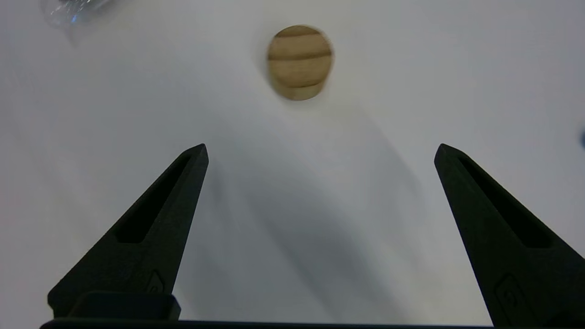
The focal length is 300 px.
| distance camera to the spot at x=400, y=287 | 17.4 centimeters. |
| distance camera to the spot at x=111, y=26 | 16.8 centimeters. |
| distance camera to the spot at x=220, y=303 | 16.0 centimeters. |
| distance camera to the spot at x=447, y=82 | 19.2 centimeters. |
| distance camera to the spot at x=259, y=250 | 16.6 centimeters. |
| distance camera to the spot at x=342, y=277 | 17.1 centimeters. |
